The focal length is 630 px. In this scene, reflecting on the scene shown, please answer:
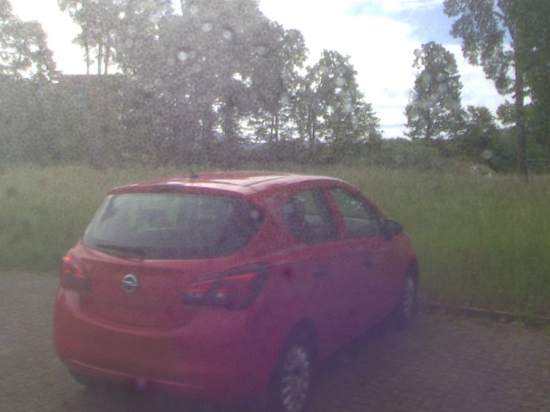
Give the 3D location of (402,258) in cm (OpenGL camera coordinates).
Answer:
(111, -44, -570)

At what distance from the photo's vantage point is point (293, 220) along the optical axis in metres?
4.21

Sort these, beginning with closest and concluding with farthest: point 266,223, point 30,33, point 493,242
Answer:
point 266,223 < point 493,242 < point 30,33

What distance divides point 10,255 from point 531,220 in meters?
7.33

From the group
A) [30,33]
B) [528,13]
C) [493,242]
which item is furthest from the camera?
[30,33]

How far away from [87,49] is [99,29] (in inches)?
280

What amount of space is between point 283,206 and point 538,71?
29.5 m

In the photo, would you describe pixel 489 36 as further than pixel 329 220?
Yes

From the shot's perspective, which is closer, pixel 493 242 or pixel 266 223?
pixel 266 223

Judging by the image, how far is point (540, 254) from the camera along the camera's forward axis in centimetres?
723

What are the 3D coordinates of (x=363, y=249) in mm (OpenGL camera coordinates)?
(653, -310, -4840)

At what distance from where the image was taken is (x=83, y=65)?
5418 centimetres

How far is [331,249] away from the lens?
4391mm

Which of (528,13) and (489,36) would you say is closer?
(528,13)

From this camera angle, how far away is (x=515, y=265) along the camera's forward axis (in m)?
7.04

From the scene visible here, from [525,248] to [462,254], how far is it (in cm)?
78

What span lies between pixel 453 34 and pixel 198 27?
20115 mm

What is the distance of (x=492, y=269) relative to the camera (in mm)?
7135

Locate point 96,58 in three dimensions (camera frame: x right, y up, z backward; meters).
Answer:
(-16.00, 12.69, -54.55)

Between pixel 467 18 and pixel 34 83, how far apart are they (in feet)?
152

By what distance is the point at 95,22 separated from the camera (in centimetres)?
4558

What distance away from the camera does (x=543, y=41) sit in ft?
86.7

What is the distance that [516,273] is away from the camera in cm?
706
